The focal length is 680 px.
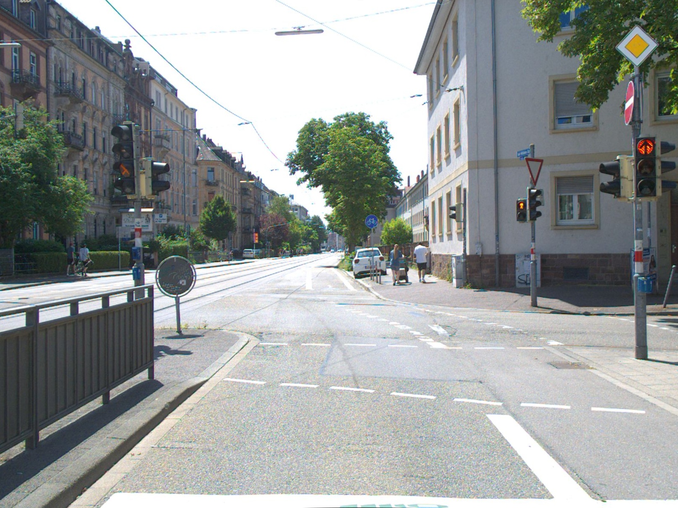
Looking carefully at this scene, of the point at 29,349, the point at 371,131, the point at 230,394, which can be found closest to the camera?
the point at 29,349

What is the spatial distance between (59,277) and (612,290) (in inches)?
1161

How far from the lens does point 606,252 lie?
851 inches

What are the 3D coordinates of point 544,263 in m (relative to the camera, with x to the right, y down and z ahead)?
(6.74, 0.30, 22.32)

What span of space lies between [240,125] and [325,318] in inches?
449

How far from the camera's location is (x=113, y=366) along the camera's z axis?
6.40 m

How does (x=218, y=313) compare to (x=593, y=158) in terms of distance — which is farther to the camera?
(x=593, y=158)

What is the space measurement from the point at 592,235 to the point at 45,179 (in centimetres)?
2876

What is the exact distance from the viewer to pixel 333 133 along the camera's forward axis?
5209cm

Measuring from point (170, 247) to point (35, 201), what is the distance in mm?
23688

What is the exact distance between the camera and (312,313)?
1585 centimetres

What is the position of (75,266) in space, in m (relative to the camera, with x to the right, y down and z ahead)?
(-15.04, 0.65, 39.50)

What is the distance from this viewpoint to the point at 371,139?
63.6 m

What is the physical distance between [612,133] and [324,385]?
16928 mm

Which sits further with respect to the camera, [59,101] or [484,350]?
[59,101]

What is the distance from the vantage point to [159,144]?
77.2 meters

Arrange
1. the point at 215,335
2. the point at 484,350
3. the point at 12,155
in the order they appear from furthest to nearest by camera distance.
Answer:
the point at 12,155 > the point at 215,335 > the point at 484,350

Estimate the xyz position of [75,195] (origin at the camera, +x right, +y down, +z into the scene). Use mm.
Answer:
(-14402, -3067, 37812)

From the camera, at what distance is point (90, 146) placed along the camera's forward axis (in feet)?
193

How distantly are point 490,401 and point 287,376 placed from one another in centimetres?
261

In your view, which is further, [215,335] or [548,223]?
[548,223]

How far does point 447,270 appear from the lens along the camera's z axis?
27.9m

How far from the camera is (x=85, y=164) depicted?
5736 cm
